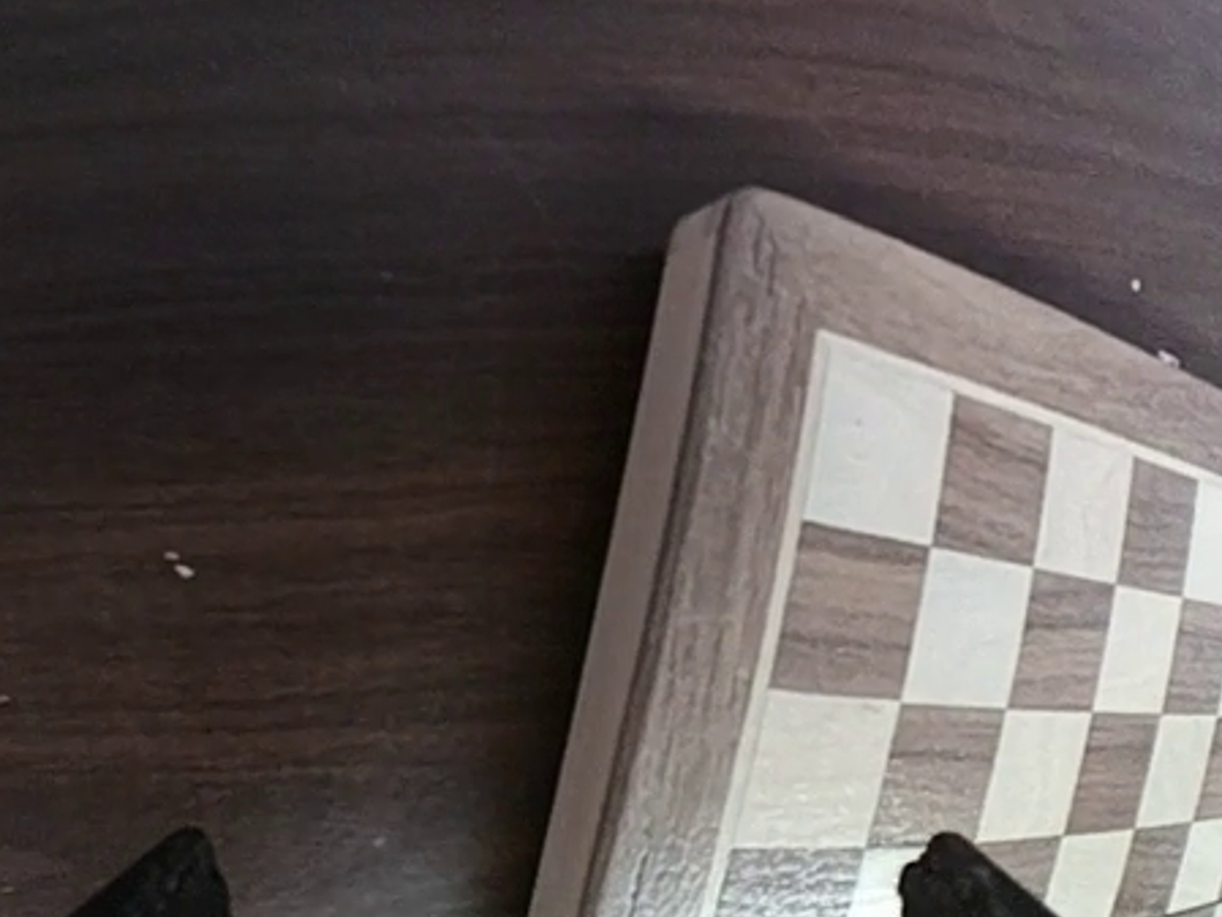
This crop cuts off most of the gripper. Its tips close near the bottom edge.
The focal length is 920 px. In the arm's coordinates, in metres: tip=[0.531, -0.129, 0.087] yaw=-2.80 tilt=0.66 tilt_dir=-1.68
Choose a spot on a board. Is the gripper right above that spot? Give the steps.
Board: pixel (959, 567)
Going straight down, the gripper lands at: (443, 763)
Gap right in the image ≈ 0.093 m
Gap up in the image ≈ 0.035 m
Image right, in the arm's axes = (cos(yaw), sin(yaw)) = (cos(-2.80), sin(-2.80)) = (-0.942, -0.335)
Image up, in the arm's axes = (-sin(yaw), cos(yaw)) = (0.335, -0.942)
Move = gap right × image right + gap up × image up = 0.093 × (-0.942, -0.335) + 0.035 × (0.335, -0.942) = (-0.076, -0.064) m
Goal = tip + move = (0.531, -0.129) + (-0.076, -0.064) = (0.455, -0.193) m
Length of the move = √((-0.076)² + (-0.064)²) = 0.099 m
Lined up (within 0.02 m)? 0.099 ≥ 0.02, so no
